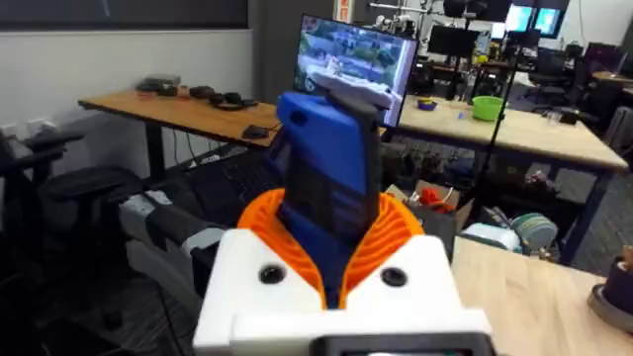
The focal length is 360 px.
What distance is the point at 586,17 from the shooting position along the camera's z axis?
5.82 metres

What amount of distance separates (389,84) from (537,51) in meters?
6.08

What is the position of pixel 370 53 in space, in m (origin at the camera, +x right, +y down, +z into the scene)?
(0.210, -0.505, 1.534)

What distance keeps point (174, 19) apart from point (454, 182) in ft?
8.34

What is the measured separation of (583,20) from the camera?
585.1 centimetres

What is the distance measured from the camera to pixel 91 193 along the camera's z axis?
4.722 feet

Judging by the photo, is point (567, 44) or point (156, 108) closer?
point (156, 108)

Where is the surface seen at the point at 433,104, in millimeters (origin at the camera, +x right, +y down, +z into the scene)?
(813, -494, 2608)

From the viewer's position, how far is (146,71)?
2.69m

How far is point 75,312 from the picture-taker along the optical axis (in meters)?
1.84

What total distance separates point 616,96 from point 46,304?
20.494 ft

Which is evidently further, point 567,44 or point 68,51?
point 567,44

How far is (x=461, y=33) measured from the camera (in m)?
4.93

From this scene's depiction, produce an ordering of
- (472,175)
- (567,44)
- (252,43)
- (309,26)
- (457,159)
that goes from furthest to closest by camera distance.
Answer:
1. (567,44)
2. (252,43)
3. (457,159)
4. (472,175)
5. (309,26)

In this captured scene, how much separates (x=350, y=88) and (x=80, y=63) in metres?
1.77

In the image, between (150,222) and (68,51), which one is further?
(68,51)

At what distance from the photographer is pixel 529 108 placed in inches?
229.64

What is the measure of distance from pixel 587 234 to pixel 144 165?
347.5 cm

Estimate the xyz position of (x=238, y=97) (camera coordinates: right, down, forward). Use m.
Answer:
(-0.509, -0.469, 2.247)

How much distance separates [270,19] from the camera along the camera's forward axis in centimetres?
354.9

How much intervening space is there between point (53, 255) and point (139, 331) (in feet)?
1.76

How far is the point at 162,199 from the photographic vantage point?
1.813ft

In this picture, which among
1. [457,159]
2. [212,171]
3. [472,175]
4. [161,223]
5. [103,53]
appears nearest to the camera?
[161,223]
